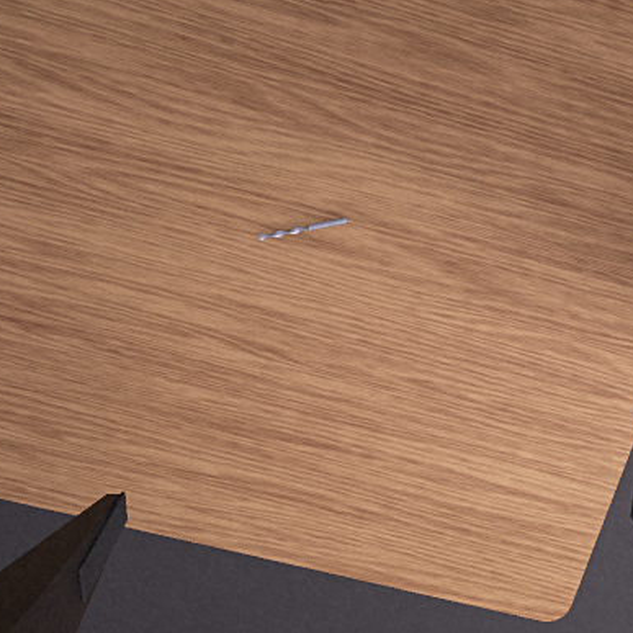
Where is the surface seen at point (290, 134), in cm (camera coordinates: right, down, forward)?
(-1.5, -10.5, 34.8)

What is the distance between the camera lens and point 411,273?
0.365m

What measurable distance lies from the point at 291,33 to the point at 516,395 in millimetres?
257

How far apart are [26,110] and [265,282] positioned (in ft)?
0.542

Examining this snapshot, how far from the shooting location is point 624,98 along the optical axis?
338 mm

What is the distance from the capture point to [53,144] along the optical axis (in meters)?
0.353

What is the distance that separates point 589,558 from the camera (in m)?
0.411

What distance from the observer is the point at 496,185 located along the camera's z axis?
0.351 m

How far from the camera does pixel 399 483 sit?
39.9 cm

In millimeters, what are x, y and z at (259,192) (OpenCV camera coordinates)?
(-33, -73, 356)

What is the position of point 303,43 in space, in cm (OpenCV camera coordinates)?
(-0.7, -15.4, 33.5)

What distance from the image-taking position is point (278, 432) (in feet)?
1.286

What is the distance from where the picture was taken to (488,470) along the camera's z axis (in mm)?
395

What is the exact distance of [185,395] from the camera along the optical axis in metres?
0.387

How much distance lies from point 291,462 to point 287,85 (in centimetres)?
23.1
